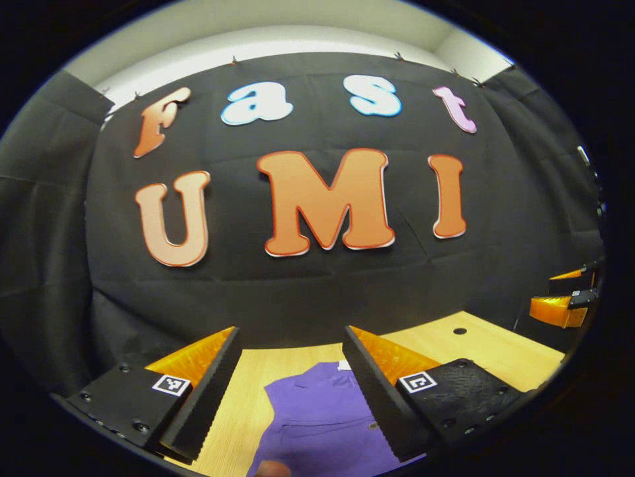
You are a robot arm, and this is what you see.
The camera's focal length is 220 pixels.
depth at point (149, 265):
588 mm
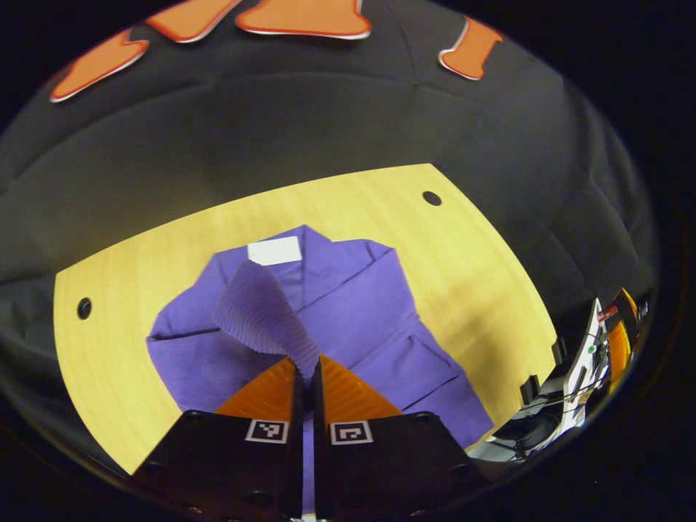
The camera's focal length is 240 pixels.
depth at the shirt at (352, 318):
359 mm
